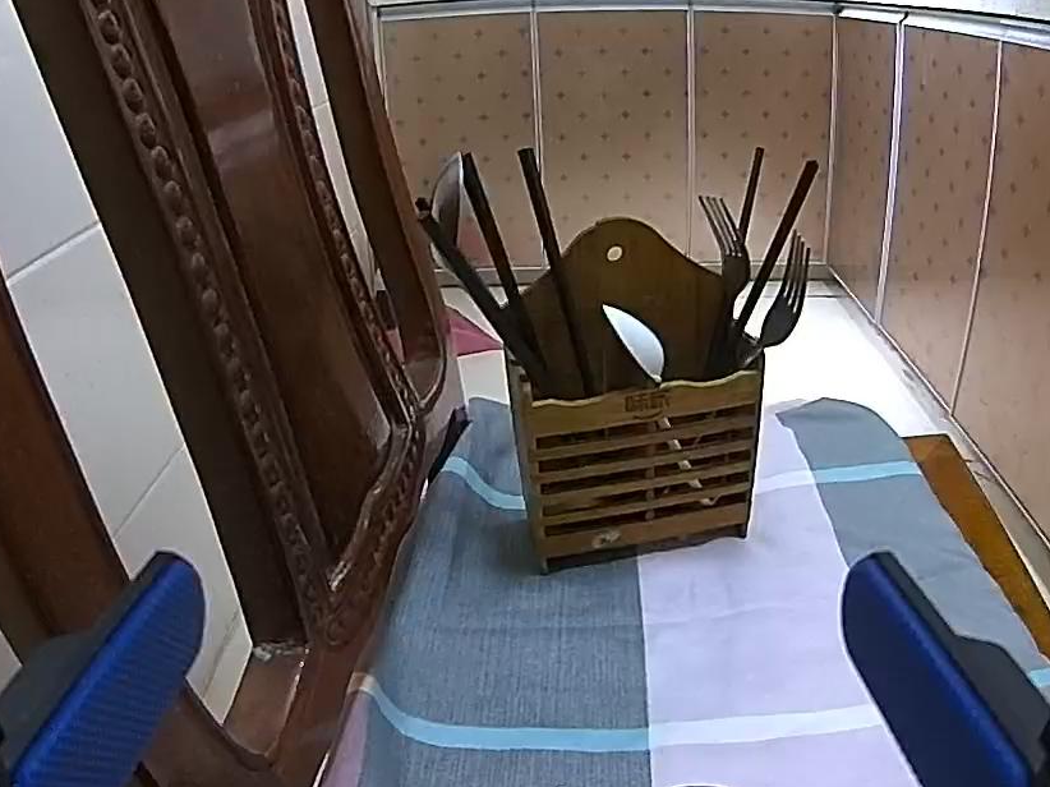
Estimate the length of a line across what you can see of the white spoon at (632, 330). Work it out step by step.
Physical span ≈ 4.2 cm
Edges: (614, 307), (662, 368)
Span in pixels = √((662 - 614)² + (368 - 307)²) = 78 px
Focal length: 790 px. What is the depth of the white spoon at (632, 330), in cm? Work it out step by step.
Distance from the camera = focal length · physical span / span in pixels = 790 · 4.2 / 78 = 42.5 cm
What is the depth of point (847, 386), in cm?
147.9
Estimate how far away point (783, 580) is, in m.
0.432
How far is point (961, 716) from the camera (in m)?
0.072
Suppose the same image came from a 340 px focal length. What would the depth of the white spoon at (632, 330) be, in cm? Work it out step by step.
Distance from the camera = focal length · physical span / span in pixels = 340 · 4.2 / 78 = 18.3 cm
